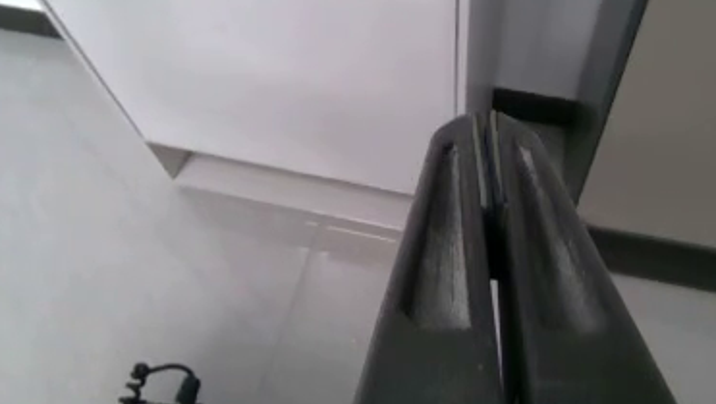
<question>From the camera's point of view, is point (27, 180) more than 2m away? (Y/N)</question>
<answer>N</answer>
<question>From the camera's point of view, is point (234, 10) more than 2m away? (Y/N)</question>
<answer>N</answer>
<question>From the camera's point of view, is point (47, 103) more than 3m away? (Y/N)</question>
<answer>N</answer>
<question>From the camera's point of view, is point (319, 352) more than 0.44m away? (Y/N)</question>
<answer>Y</answer>
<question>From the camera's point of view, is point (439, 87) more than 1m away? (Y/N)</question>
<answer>N</answer>
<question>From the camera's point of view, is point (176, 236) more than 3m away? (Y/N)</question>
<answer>N</answer>
